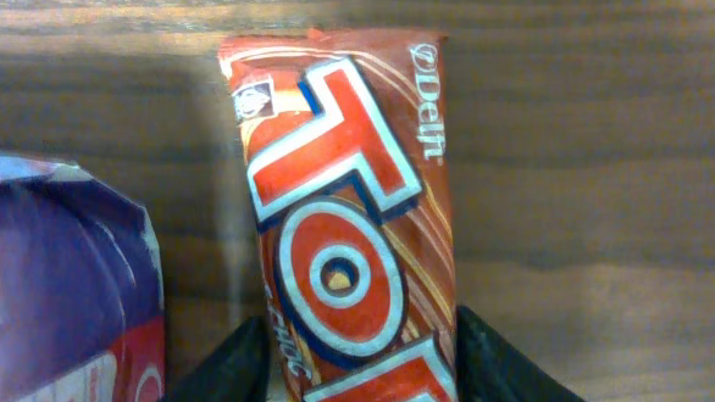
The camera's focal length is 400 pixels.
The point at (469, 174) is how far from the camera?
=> 10.1 cm
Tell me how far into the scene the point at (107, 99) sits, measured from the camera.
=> 9.6 cm
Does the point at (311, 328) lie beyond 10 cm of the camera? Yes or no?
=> no
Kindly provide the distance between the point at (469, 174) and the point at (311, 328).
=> 5.6 cm
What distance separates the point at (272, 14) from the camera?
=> 9.8 cm
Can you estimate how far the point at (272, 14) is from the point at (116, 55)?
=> 4.0 cm
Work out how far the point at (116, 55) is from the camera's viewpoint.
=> 9.6 cm
